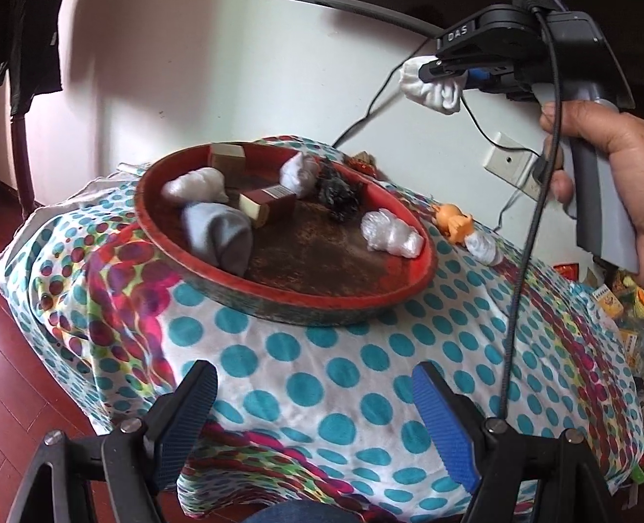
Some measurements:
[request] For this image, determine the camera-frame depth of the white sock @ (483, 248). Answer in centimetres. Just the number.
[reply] 42
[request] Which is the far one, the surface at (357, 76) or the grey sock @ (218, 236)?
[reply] surface at (357, 76)
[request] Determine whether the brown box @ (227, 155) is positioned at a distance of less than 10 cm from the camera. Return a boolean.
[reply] False
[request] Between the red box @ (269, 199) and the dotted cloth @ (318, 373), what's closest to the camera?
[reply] dotted cloth
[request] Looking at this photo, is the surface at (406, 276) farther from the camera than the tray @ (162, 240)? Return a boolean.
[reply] True
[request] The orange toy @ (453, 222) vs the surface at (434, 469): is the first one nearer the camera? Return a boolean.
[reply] False
